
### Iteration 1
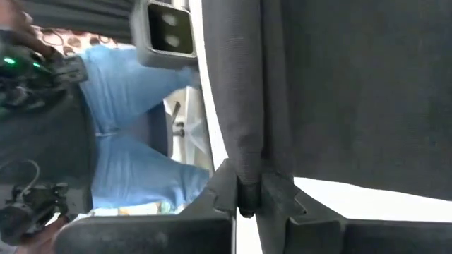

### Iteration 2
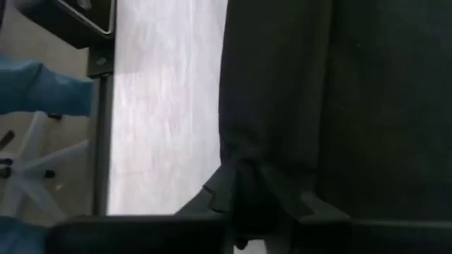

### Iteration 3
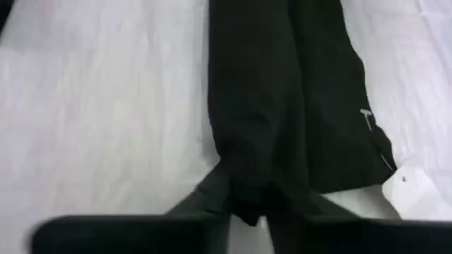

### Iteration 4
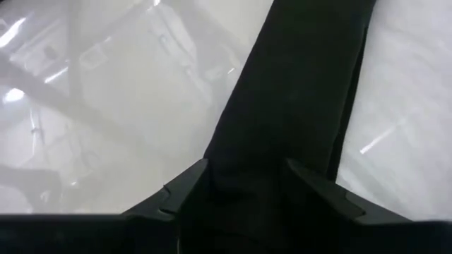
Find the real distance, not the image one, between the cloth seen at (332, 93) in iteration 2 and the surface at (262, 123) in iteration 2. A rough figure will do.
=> 0.04m
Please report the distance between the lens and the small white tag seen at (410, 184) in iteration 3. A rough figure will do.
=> 0.14m
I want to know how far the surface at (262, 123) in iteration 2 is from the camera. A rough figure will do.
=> 0.11m
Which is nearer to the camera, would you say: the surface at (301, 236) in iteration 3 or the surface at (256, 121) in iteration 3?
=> The surface at (301, 236) in iteration 3
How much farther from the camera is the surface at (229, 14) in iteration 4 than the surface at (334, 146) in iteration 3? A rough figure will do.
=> 0.05m
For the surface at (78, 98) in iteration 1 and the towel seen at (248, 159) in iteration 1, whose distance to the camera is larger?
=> The surface at (78, 98) in iteration 1
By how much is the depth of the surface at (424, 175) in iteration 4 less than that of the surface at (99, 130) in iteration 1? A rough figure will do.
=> 0.63m
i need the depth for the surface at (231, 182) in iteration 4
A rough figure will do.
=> 0.12m
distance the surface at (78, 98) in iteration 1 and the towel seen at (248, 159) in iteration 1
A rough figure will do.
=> 0.70m
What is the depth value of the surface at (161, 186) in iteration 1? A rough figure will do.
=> 0.88m
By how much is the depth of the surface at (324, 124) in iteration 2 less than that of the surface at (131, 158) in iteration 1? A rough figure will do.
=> 0.69m
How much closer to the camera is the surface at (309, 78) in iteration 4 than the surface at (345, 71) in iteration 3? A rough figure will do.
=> 0.02m
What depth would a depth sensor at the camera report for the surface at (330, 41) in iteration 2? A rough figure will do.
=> 0.12m
